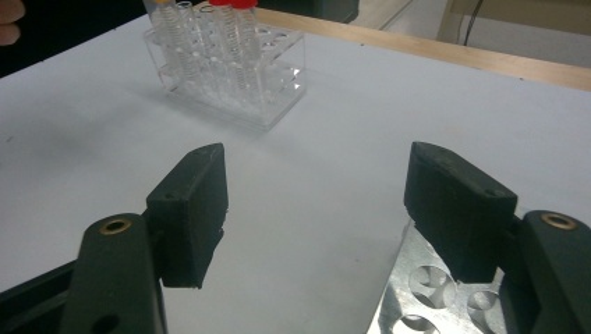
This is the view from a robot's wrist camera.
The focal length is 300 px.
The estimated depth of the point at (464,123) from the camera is 31 cm.
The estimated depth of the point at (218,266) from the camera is 22 cm.
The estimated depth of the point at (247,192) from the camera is 26 cm.
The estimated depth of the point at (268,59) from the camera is 27 cm.
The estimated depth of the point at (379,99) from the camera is 34 cm.
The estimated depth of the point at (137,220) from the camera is 7 cm.
